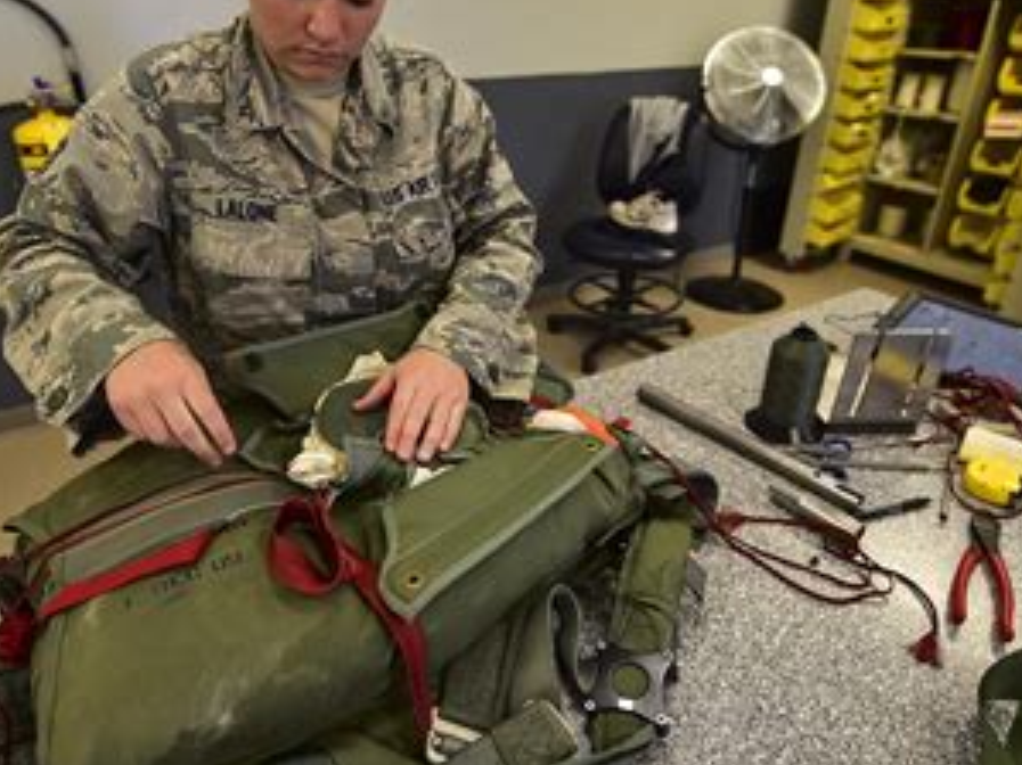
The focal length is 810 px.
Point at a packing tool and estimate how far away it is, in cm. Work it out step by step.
Pixel: (753, 449)
Edges: (640, 387), (863, 507)
Size in pixels = sqrt((863 - 640)^2 + (507 - 387)^2) = 253 px
Real size ≈ 31.6 cm
Distance = focal length * real size / size in pixels = 810 * 31.6 / 253 = 101.2 cm
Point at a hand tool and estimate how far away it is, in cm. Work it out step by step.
Pixel: (992, 568)
Edges: (979, 513), (1003, 643)
Size in pixels = sqrt((1003 - 979)^2 + (643 - 513)^2) = 132 px
Real size ≈ 14.0 cm
Distance = focal length * real size / size in pixels = 810 * 14.0 / 132 = 85.9 cm
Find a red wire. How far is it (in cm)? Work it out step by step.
Pixel: (811, 572)
Edges: (644, 452), (938, 630)
Size in pixels = sqrt((938 - 644)^2 + (630 - 452)^2) = 344 px
Real size ≈ 35.3 cm
Distance = focal length * real size / size in pixels = 810 * 35.3 / 344 = 83.1 cm
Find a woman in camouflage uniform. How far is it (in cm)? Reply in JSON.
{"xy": [275, 186], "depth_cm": 96.2}
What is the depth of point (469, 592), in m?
0.657
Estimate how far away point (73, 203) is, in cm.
87.6
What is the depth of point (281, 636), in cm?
60.0
